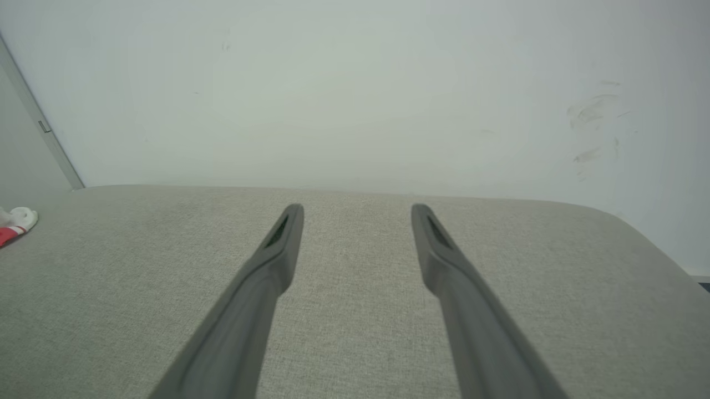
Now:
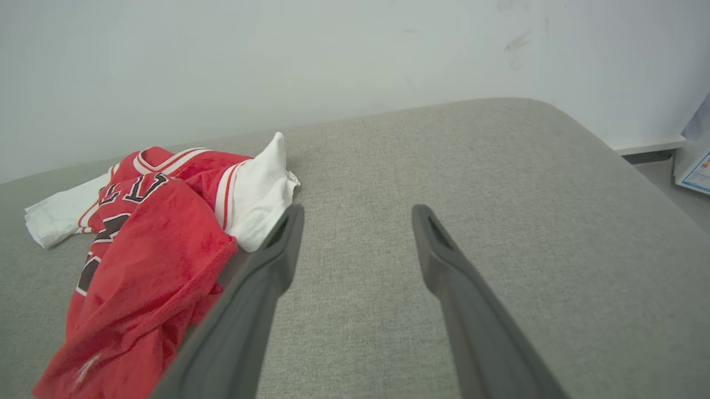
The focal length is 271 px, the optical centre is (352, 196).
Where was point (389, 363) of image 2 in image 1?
out of view
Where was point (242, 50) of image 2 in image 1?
[338, 122]
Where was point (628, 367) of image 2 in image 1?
out of view
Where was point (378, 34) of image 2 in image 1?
[457, 129]
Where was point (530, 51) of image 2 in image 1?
[598, 165]
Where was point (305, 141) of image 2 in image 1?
[387, 210]
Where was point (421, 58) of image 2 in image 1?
[493, 155]
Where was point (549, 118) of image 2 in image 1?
[624, 233]
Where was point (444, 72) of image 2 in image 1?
[512, 170]
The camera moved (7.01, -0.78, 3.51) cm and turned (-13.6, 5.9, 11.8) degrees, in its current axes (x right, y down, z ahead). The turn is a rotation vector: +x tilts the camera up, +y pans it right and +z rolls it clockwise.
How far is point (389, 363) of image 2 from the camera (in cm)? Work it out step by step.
Same point in image 1: out of view, so can't triangulate
Depth ~ 17.5 cm
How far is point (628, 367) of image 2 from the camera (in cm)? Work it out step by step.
Same point in image 1: out of view, so can't triangulate
Depth ~ 15.5 cm
